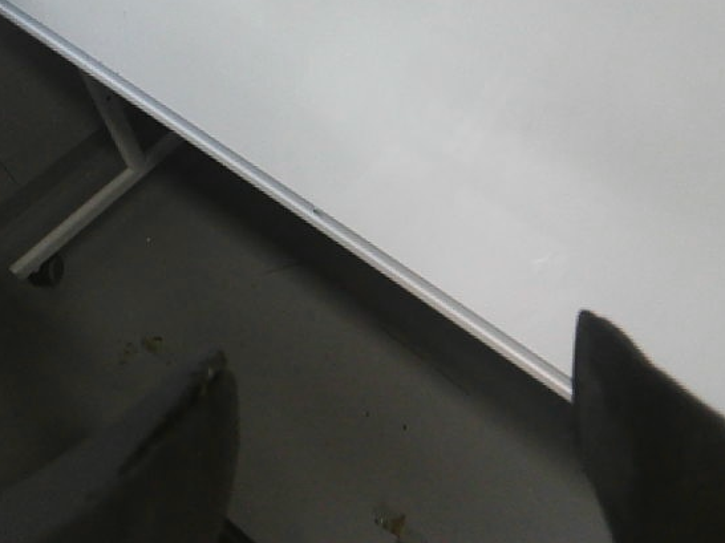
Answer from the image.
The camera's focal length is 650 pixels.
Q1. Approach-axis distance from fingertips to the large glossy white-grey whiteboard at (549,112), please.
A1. The large glossy white-grey whiteboard at (549,112) is 33.1 centimeters ahead.

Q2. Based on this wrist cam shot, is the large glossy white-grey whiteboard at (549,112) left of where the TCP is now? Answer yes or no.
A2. No.

